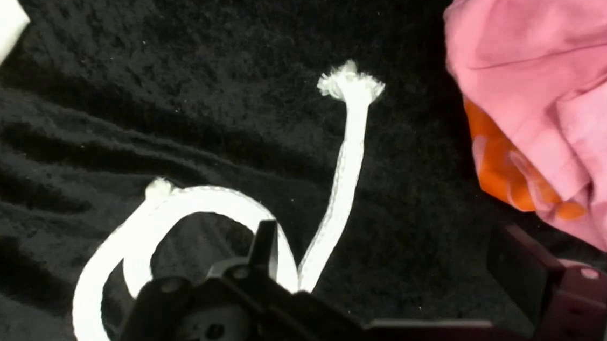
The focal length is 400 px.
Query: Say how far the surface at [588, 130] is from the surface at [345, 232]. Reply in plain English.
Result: As the crow flies, the surface at [588, 130] to the surface at [345, 232] is 127 millimetres.
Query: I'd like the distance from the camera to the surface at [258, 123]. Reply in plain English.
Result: The surface at [258, 123] has a depth from the camera of 222 millimetres.
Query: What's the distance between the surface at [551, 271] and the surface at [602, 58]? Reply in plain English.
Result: The real-world distance between the surface at [551, 271] and the surface at [602, 58] is approximately 106 millimetres.
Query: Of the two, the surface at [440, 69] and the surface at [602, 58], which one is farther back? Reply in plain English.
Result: Of the pair the surface at [440, 69] and the surface at [602, 58], the one farther out is the surface at [440, 69].
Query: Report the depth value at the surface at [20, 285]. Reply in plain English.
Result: The depth of the surface at [20, 285] is 224 millimetres.
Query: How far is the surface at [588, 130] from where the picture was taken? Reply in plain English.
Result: From where the picture was taken, the surface at [588, 130] is about 167 millimetres away.
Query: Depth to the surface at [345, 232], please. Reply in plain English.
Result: Relative to the camera, the surface at [345, 232] sits at a depth of 230 millimetres.
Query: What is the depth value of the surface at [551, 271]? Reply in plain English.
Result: The z-distance from the camera to the surface at [551, 271] is 121 millimetres.
